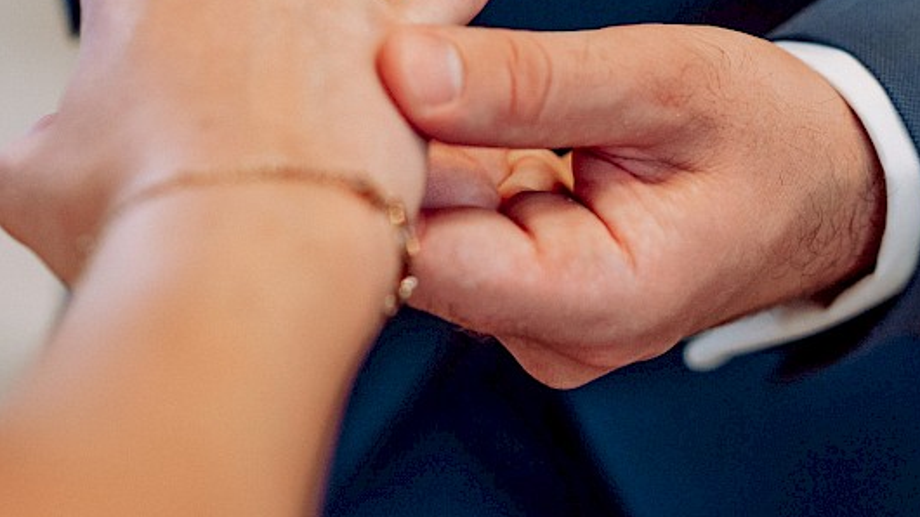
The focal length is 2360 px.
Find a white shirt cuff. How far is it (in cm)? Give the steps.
Location: (891, 240)
Edges: (769, 347), (894, 108)
Span in pixels = sqrt((894 - 769)**2 + (347 - 108)**2) = 270 px
Physical span ~ 6.6 cm
Distance = focal length * physical span / span in pixels = 2360 * 6.6 / 270 = 57.7 cm
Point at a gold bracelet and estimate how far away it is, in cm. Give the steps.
Location: (297, 177)
Edges: (120, 198), (419, 240)
Span in pixels = sqrt((419 - 120)**2 + (240 - 198)**2) = 302 px
Physical span ~ 6.1 cm
Distance = focal length * physical span / span in pixels = 2360 * 6.1 / 302 = 47.7 cm
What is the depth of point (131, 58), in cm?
48.1
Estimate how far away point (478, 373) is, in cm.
64.1
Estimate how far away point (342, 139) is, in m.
0.480
